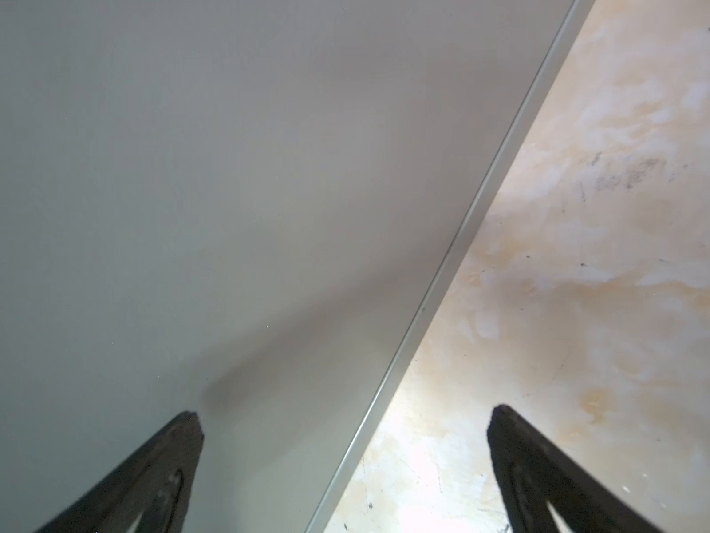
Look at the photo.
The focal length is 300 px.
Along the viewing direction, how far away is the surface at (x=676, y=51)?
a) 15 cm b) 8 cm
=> a) 15 cm
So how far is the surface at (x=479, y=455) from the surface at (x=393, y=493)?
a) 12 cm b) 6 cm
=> b) 6 cm
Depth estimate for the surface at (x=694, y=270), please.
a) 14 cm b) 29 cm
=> a) 14 cm
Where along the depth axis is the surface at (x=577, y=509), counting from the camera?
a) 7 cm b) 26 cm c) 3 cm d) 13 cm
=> a) 7 cm
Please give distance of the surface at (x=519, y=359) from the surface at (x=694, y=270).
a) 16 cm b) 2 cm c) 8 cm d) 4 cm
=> c) 8 cm
